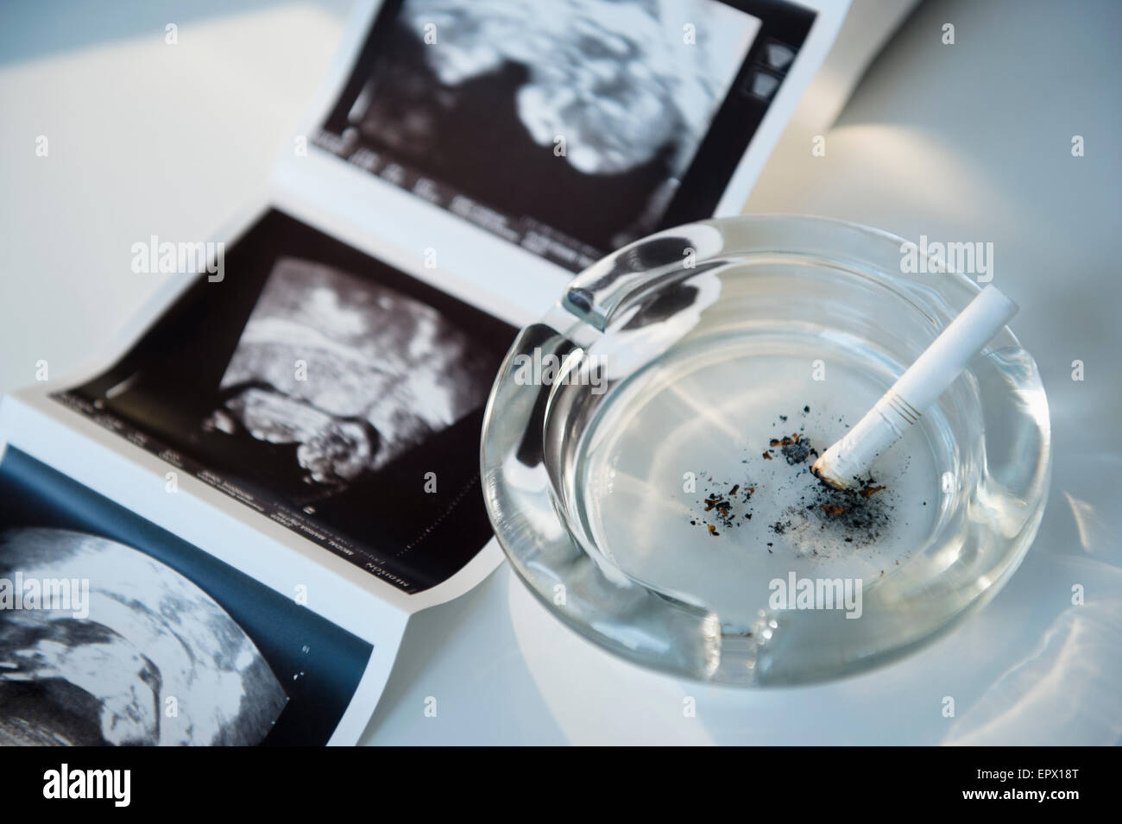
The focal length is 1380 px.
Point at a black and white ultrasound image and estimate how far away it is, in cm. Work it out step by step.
Pixel: (320, 400)
Opposite edges: (158, 323), (478, 474)
Size in pixels = √((478 − 158)² + (474 − 323)²) = 354 px
True size ≈ 7.9 cm
Distance from the camera = focal length × true size / size in pixels = 1380 × 7.9 / 354 = 30.8 cm
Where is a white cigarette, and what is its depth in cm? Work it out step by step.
Pixel: (915, 389)
Opposite edges: (827, 481), (1005, 297)
Size in pixels = √((1005 − 827)² + (481 − 297)²) = 256 px
True size ≈ 4.7 cm
Distance from the camera = focal length × true size / size in pixels = 1380 × 4.7 / 256 = 25.3 cm
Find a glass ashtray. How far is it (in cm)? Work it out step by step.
Pixel: (733, 445)
Opposite edges: (486, 441), (1047, 468)
Size in pixels = √((1047 − 486)² + (468 − 441)²) = 562 px
True size ≈ 11.1 cm
Distance from the camera = focal length × true size / size in pixels = 1380 × 11.1 / 562 = 27.3 cm
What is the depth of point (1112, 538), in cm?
27.5
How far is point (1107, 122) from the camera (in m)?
0.303
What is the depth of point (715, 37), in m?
0.313
